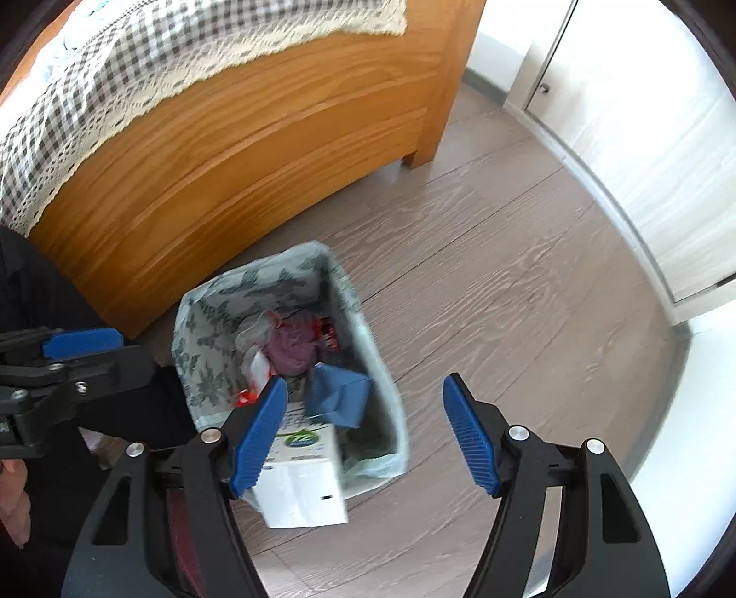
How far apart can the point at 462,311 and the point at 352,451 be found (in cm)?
30.5

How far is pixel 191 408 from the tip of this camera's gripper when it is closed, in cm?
22.6

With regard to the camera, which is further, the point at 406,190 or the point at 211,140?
the point at 406,190

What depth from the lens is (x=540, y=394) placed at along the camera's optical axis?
0.446 metres

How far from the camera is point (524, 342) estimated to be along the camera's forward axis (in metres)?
0.475

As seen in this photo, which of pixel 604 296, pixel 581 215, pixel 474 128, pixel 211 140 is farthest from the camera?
pixel 474 128

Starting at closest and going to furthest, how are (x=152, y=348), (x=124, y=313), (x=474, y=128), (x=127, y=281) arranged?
1. (x=127, y=281)
2. (x=124, y=313)
3. (x=152, y=348)
4. (x=474, y=128)

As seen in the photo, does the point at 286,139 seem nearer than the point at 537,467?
No

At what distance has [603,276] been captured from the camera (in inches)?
20.52

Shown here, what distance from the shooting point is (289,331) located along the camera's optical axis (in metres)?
0.411

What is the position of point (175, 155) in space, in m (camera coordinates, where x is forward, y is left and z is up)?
(0.212, 0.195, 0.154)

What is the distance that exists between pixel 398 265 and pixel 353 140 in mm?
235

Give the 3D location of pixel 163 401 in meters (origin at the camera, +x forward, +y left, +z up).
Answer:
(0.294, 0.274, -0.130)

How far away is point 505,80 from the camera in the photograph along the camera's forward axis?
1.972ft

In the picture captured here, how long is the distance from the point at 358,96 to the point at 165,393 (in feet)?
1.564

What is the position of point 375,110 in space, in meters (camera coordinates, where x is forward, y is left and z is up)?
(0.344, -0.013, 0.284)

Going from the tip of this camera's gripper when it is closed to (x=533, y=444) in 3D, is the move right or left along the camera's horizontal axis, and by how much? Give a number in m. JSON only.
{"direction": "right", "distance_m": 0.050}

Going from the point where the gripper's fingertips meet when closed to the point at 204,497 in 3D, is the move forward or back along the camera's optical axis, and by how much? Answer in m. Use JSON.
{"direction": "back", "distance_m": 0.081}

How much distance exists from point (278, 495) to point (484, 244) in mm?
540

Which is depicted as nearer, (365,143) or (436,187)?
(365,143)

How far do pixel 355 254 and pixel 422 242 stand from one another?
13.0cm

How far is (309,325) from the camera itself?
426 mm

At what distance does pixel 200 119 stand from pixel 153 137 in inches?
1.98

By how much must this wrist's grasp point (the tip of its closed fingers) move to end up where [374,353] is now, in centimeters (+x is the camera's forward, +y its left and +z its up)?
(13.3, -0.7, -0.9)

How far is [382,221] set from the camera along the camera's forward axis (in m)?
0.536

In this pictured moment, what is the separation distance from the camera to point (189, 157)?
228 millimetres

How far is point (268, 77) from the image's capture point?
204mm
